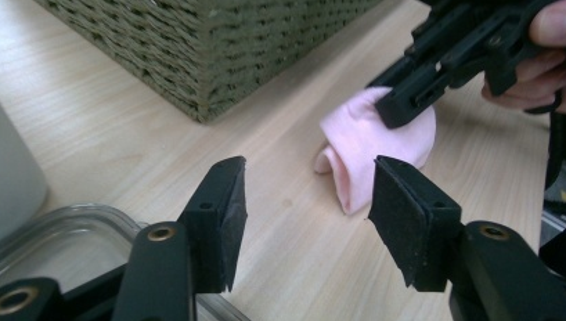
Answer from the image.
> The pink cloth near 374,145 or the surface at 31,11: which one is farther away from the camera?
The surface at 31,11 lies farther out.
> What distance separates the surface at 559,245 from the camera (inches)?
It's roughly 15.4 in from the lens.
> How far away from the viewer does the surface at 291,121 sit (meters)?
About 0.226 m.
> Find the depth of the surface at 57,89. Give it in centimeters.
Approximately 19.8 cm.
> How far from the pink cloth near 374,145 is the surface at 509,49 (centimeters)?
I get 9.2 cm.
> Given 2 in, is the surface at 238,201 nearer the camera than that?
No.
